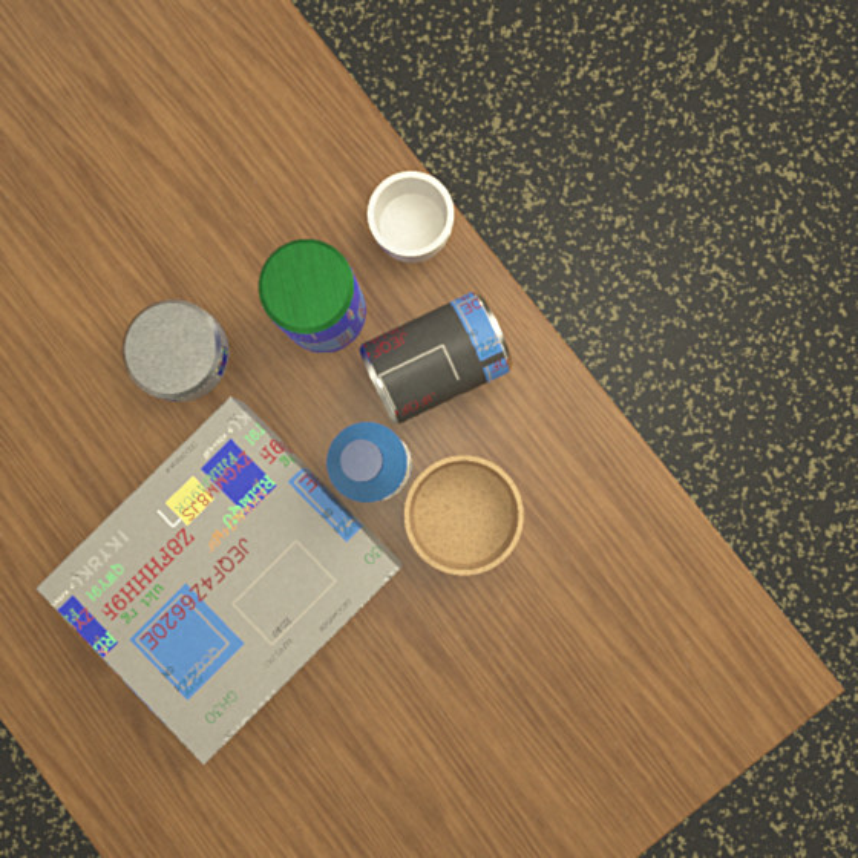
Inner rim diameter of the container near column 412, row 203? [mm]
63
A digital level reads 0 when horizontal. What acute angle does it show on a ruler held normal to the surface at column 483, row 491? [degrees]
90
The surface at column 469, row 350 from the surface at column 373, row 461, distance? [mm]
134
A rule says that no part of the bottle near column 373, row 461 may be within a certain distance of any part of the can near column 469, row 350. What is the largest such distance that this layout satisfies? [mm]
8
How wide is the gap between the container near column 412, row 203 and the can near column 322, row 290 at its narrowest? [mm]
36
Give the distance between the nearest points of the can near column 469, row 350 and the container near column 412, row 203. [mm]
47
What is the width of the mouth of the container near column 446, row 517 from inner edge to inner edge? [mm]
90
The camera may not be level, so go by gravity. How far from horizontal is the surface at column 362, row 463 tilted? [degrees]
0
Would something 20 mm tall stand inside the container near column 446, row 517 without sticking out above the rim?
yes
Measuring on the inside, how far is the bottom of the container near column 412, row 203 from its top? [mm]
35
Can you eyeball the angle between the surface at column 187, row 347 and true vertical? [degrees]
90
